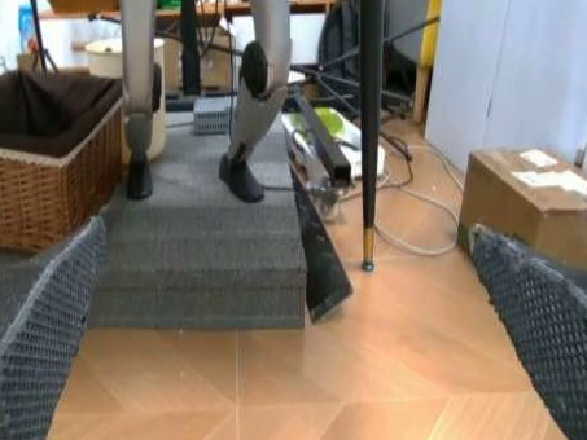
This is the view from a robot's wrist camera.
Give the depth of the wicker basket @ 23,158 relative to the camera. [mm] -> 777 mm
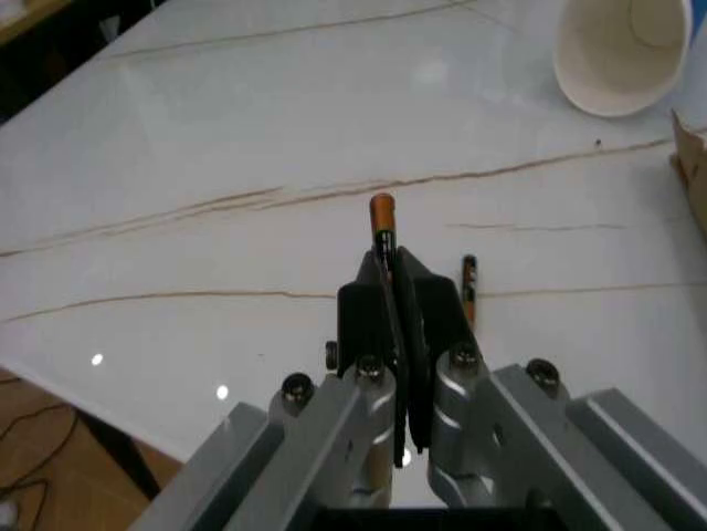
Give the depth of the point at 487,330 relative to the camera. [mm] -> 200 mm
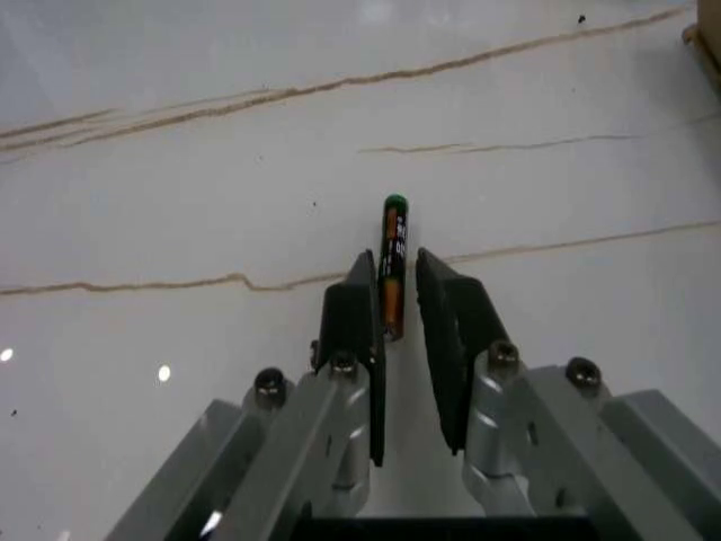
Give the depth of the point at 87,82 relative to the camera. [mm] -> 200 mm
